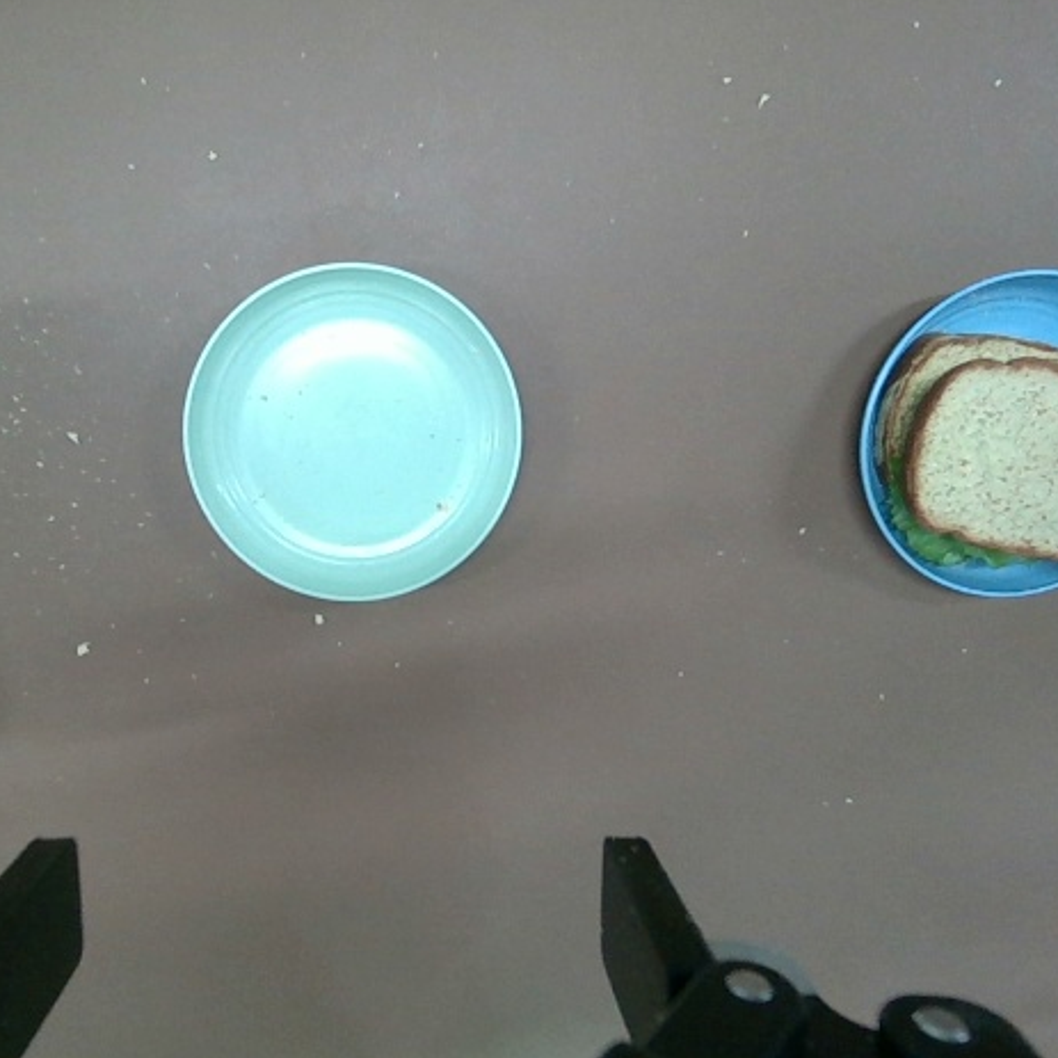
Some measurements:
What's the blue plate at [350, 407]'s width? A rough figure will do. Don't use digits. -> Twenty centimetres
